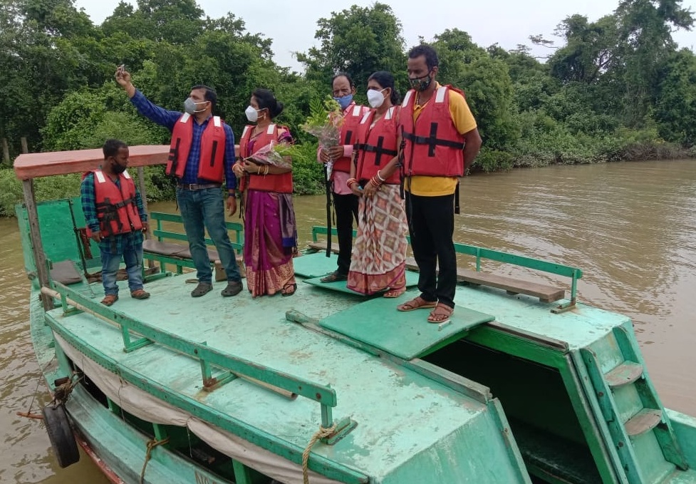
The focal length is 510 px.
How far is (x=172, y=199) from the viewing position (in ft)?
57.7

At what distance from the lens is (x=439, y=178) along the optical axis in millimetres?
3262

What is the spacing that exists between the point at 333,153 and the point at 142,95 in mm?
1764

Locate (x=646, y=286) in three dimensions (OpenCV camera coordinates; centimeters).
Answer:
(508, 75, 869)

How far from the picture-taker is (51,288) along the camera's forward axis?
183 inches

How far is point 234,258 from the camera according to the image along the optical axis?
4.57 meters

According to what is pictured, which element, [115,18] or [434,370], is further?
[115,18]

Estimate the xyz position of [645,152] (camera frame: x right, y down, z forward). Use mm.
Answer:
(18025, -5446, 30984)

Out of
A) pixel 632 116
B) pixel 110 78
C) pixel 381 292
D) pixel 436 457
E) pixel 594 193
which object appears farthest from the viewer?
pixel 632 116

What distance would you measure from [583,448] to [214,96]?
405 cm

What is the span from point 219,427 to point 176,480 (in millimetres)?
820

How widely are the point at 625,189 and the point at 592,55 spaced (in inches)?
882

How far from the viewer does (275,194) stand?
427 cm

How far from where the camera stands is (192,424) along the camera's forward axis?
2.70 meters

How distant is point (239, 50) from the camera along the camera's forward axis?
17.0 meters

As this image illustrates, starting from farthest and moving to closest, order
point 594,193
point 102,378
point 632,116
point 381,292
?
point 632,116 > point 594,193 > point 381,292 > point 102,378

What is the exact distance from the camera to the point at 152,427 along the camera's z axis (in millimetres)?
3875

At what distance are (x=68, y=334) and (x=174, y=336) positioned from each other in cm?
147

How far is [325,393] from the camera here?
6.81 feet

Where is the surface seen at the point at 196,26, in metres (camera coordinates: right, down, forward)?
(-9.97, -14.21, 33.72)

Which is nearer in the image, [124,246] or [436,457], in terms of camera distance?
[436,457]

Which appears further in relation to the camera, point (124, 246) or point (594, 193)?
point (594, 193)

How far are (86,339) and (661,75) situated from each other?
39.7 m
